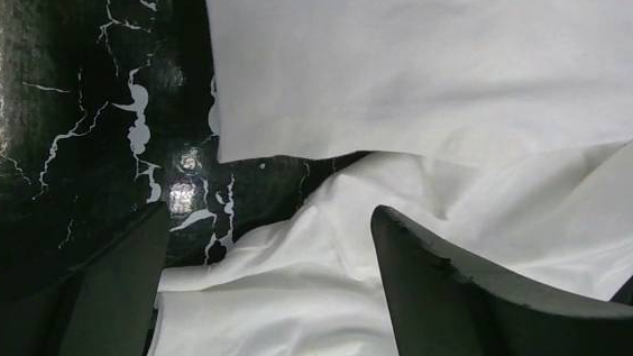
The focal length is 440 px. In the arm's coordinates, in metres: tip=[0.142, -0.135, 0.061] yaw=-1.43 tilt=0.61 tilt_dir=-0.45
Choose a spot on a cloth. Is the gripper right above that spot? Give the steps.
Cloth: pixel (275, 335)
Going straight down, the gripper lands at: (227, 164)
Gap right in the image ≈ 0.022 m
Gap up in the image ≈ -0.099 m
Image right, in the arm's axes = (cos(yaw), sin(yaw)) = (cos(-1.43), sin(-1.43)) = (0.140, -0.990)
Image up, in the arm's axes = (-sin(yaw), cos(yaw)) = (0.990, 0.140)
Move = gap right * image right + gap up * image up = 0.022 * (0.140, -0.990) + (-0.099) * (0.990, 0.140) = (-0.095, -0.036) m
Goal = tip + move = (0.142, -0.135) + (-0.095, -0.036) = (0.047, -0.171) m
Length of the move = sqrt((-0.095)^2 + (-0.036)^2) = 0.102 m
Lined up (within 0.02 m)? 0.102 >= 0.02, so no
